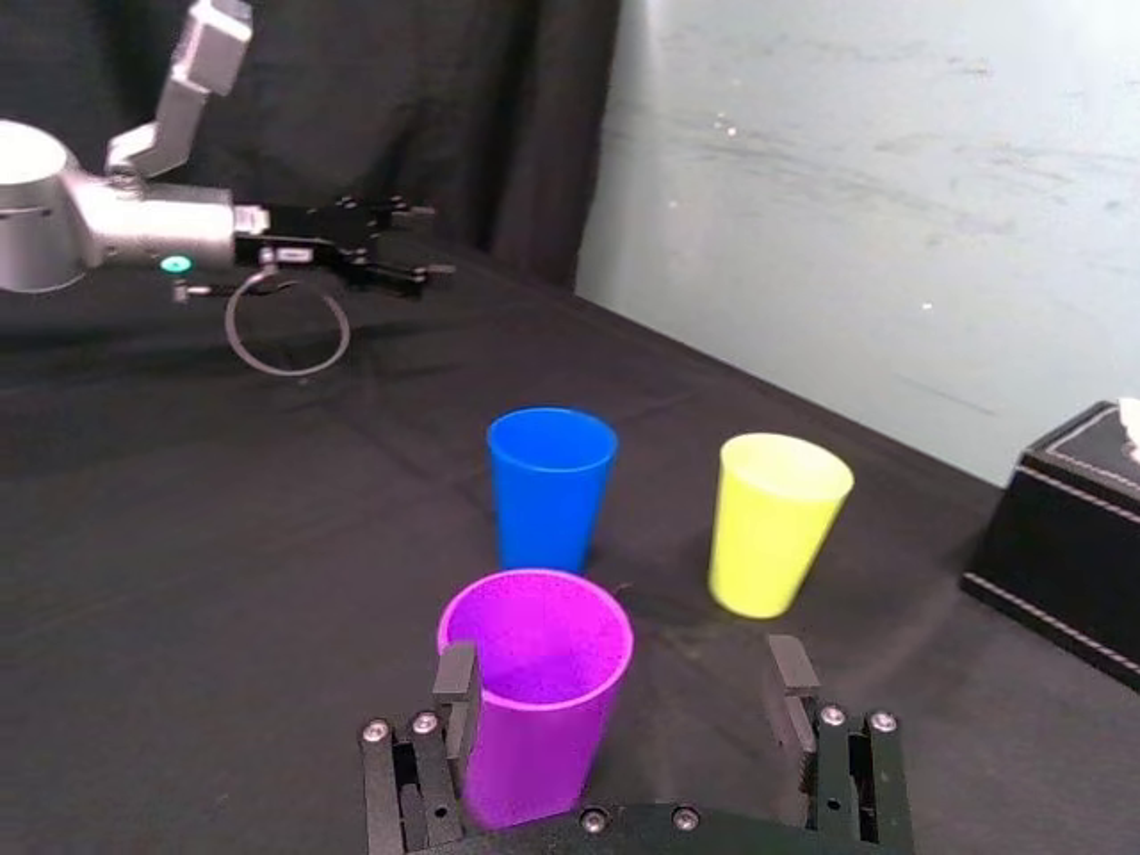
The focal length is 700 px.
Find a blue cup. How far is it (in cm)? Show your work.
Pixel: (549, 487)
Opposite edges: (491, 486), (605, 492)
Apparent size = sqrt((605 - 491)**2 + (492 - 486)**2) = 114 px
Real size ~ 5.7 cm
Distance from the camera = focal length * real size / apparent size = 700 * 5.7 / 114 = 35.0 cm
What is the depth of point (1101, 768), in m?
0.307
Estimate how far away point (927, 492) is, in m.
0.500
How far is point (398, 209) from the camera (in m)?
0.552
